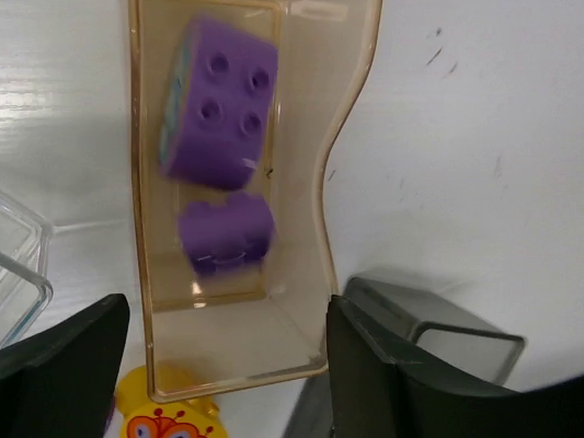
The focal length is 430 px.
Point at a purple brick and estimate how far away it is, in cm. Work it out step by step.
Position in the image: (215, 122)
Edge pixels: (201, 184), (236, 29)
Size in pixels = √((236 - 201)² + (184 - 29)²) = 159 px
Physical size ≈ 5.7 cm
Depth = focal length · physical size / size in pixels = 430 · 5.7 / 159 = 15.4 cm
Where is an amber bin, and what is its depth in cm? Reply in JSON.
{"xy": [261, 331], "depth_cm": 21.9}
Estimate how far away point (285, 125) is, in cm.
20.9
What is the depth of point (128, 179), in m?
0.195
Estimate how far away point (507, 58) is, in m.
0.236
